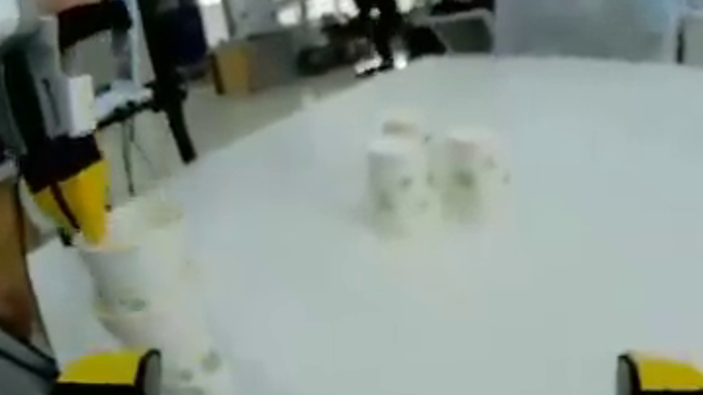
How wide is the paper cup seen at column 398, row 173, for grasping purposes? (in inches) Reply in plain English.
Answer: Approximately 2.1 inches.
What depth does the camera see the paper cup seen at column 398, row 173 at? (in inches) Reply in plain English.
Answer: The depth is 14.1 inches.
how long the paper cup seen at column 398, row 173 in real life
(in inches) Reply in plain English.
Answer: Around 3.3 inches, longest side.
